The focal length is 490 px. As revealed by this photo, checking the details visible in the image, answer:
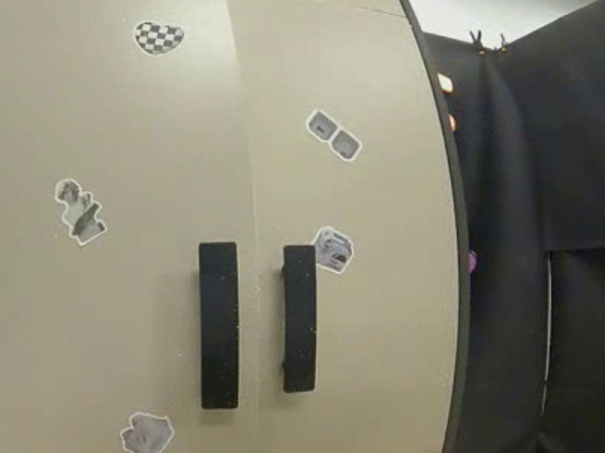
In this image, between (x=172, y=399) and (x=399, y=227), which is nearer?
(x=172, y=399)

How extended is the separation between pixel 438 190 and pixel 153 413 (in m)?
0.372

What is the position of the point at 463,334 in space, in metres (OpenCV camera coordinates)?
(0.185, 0.120, 0.501)

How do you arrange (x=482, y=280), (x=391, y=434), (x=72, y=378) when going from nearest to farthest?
(x=72, y=378) → (x=391, y=434) → (x=482, y=280)

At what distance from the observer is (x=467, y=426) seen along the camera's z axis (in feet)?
3.669

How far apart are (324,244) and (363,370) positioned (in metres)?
0.137

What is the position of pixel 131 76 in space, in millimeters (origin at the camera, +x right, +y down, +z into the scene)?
(-137, -152, 387)

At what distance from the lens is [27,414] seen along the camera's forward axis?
1.120 ft

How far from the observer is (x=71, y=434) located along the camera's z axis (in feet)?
1.136

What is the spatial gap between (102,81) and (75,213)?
13.7 cm

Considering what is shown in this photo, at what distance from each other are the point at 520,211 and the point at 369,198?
920 millimetres

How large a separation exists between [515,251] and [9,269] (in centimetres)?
117.5

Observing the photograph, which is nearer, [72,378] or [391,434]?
[72,378]

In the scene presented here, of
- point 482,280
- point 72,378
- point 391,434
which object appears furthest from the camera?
point 482,280

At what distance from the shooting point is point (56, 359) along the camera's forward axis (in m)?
0.352

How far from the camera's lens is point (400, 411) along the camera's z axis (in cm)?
46.0

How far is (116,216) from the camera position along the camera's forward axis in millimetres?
372

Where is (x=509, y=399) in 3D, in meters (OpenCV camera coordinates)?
(0.616, 0.478, 1.166)

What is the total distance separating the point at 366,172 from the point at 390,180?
0.095 feet

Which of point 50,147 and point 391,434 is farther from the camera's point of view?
point 391,434

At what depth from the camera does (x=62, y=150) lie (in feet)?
1.221

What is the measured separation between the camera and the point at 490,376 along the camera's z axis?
114.6 centimetres

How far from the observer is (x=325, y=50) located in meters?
0.471
